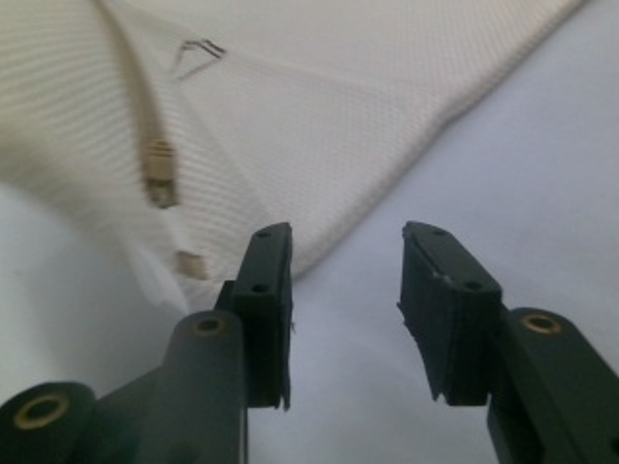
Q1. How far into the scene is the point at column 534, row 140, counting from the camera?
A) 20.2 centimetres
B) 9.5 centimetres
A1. A

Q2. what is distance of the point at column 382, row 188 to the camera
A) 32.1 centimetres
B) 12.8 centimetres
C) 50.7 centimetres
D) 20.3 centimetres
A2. D

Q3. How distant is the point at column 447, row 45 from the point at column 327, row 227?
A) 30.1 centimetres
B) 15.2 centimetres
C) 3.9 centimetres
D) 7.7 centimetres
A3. B

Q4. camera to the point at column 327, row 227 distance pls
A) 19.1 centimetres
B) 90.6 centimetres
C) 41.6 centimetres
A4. A

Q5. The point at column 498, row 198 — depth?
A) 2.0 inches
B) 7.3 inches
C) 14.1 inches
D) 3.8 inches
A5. B

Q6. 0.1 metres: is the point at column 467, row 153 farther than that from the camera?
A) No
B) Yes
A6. B

